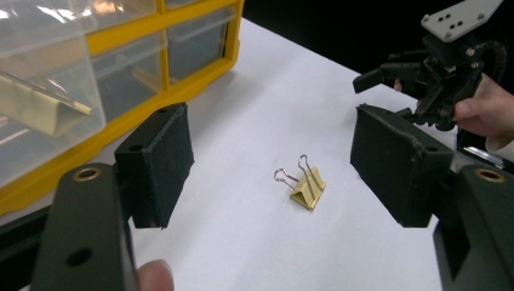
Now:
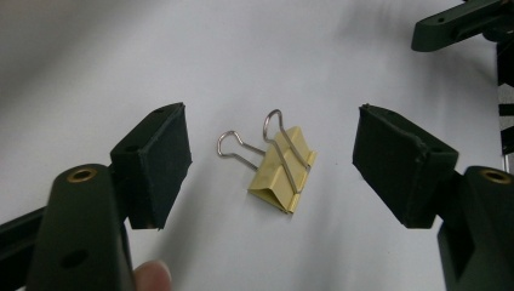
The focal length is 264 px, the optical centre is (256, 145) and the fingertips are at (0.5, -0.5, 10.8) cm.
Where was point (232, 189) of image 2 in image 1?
[281, 196]
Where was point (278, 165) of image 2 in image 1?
[305, 182]
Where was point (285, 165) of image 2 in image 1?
[309, 183]
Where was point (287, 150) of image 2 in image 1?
[310, 176]
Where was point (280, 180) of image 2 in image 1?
[306, 189]
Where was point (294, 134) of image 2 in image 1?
[313, 169]
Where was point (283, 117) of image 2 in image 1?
[307, 159]
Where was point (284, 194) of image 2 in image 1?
[308, 198]
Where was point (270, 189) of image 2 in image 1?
[301, 192]
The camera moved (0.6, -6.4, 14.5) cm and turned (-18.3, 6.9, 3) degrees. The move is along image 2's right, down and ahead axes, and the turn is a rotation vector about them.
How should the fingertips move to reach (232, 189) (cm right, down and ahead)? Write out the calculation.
Same point in image 1: (281, 196)
Lens distortion: small
Corrected for the turn = (281, 196) rotated by (18.3, -6.9, -3) degrees = (249, 110)
Shift in y = 110 - 189 = -79 px
Pixels from centre = 110 - 145 = -35 px
Depth = (focal length × move down - pixels from centre × move ahead) / shift = (264 × (-6.4) - (-35) × 14.5) / (-79) = (-1689.6 - (-507.5)) / (-79) = -1182.1 / (-79) = 15.0 cm
Right of the camera = (x - centre x) × depth / focal length = (232 - 256) × 15.0 / 264 = -1.4 cm
Down from the camera = (y - centre y) × depth / focal length = (189 - 145) × 15.0 / 264 = 2.5 cm
From the fingertips = (right, down, depth) - fingertips = (-1.4, 2.5, 15.0) - (0.5, -0.5, 10.8) = (-1.9, 3.0, 4.2) cm
Between the fingers? no
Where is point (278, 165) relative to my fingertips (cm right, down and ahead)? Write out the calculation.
Same point in image 1: (305, 182)
Lens distortion: small
Corrected for the turn = (305, 182) rotated by (18.3, -6.9, -3) degrees = (272, 95)
Shift in y = 95 - 165 = -70 px
Pixels from centre = 95 - 145 = -50 px
Depth = (focal length × move down - pixels from centre × move ahead) / shift = (264 × (-6.4) - (-50) × 14.5) / (-70) = (-1689.6 - (-725)) / (-70) = -964.6 / (-70) = 13.8 cm
Right of the camera = (x - centre x) × depth / focal length = (278 - 256) × 13.8 / 264 = 1.2 cm
Down from the camera = (y - centre y) × depth / focal length = (165 - 145) × 13.8 / 264 = 1.0 cm
From the fingertips = (right, down, depth) - fingertips = (1.2, 1.0, 13.8) - (0.5, -0.5, 10.8) = (0.7, 1.5, 3.0) cm
Between the fingers? no
